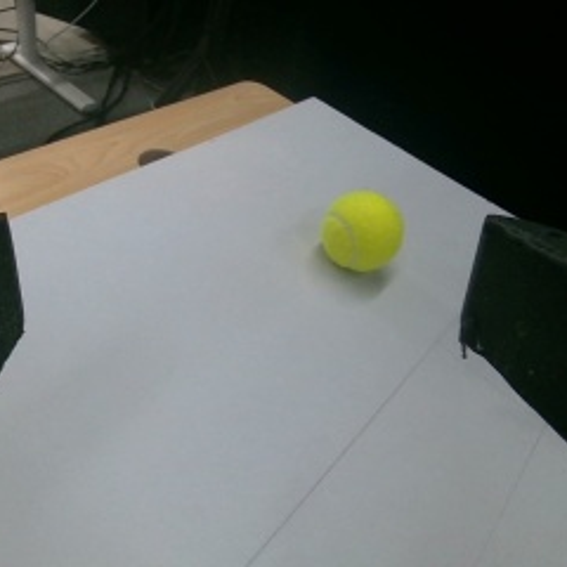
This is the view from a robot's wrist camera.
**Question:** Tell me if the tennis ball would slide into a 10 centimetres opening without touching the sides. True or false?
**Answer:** true

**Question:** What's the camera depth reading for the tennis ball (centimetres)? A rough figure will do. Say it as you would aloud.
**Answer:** forty centimetres

